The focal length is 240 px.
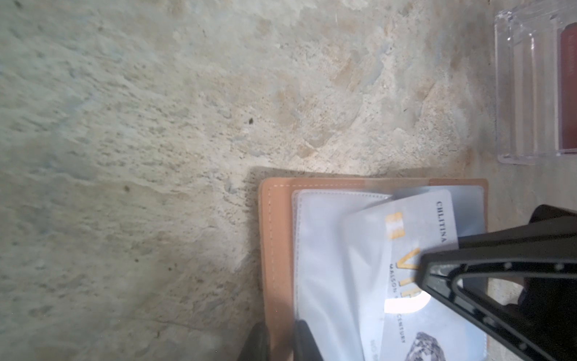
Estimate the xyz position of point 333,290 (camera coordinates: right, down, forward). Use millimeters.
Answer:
(20, 45, 106)

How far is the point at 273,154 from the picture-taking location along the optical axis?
99 millimetres

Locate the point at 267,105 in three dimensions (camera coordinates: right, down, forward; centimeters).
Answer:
(-0.9, -2.8, 9.9)

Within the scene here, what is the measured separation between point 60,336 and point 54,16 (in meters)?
0.084

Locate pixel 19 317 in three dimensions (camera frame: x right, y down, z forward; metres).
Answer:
(-0.071, 0.034, 0.060)

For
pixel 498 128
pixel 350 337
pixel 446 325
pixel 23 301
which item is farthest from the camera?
pixel 498 128

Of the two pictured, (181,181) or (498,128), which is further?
(498,128)

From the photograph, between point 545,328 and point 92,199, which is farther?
point 545,328

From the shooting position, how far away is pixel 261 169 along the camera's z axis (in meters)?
0.096

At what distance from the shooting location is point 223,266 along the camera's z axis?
8.7 cm

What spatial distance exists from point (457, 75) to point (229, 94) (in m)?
0.156

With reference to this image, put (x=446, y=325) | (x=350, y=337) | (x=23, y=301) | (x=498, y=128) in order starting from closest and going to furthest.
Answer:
1. (x=23, y=301)
2. (x=350, y=337)
3. (x=446, y=325)
4. (x=498, y=128)

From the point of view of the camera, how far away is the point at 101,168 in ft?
0.234

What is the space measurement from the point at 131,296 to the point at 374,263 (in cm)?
9.8

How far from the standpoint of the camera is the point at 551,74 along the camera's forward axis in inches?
7.99

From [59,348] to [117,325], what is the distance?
14 millimetres

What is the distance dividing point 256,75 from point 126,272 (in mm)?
78

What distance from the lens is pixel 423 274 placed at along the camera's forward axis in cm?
12.2

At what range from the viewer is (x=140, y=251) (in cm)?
7.5

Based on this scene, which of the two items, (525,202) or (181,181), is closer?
(181,181)

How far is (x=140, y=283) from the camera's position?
2.92 inches

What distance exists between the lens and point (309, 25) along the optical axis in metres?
0.111

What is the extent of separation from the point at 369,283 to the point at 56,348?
0.370ft
